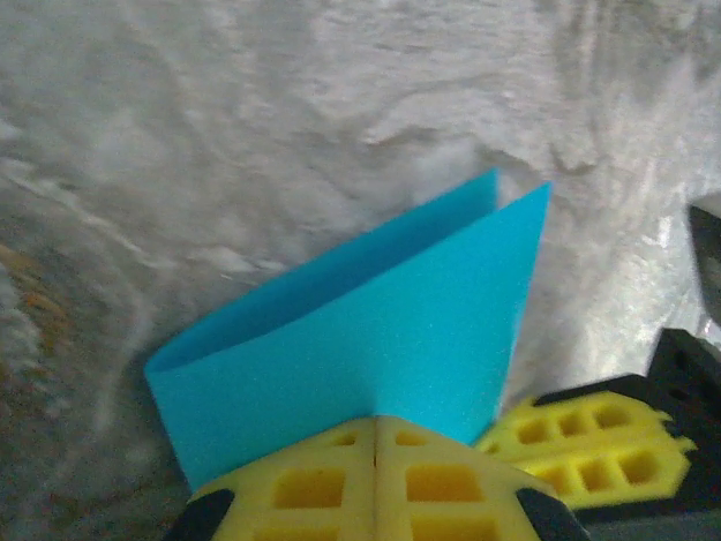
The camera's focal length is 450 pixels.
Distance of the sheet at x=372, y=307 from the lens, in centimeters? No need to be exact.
9 centimeters
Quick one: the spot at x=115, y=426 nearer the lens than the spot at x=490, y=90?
yes
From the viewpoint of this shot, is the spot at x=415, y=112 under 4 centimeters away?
no
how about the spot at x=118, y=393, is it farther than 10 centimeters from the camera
no
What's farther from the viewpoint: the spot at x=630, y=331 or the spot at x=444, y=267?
the spot at x=630, y=331
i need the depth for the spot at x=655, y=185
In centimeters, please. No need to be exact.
23 centimeters
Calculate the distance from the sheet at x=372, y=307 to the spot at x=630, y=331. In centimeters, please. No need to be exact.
24 centimeters
